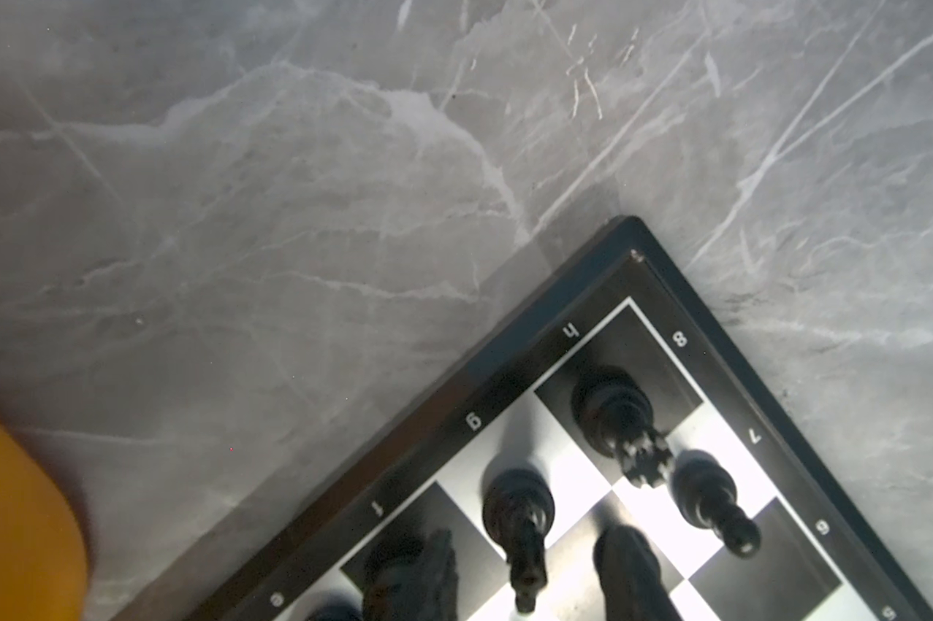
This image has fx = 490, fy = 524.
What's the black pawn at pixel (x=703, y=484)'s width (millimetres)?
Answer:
roughly 14 millimetres
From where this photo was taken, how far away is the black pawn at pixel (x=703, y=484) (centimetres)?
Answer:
I'd say 12.4 centimetres.
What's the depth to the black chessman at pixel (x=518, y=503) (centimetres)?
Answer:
The black chessman at pixel (x=518, y=503) sits about 11.7 centimetres away.
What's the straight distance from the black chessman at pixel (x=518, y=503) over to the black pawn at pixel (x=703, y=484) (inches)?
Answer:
Close to 1.8 inches.
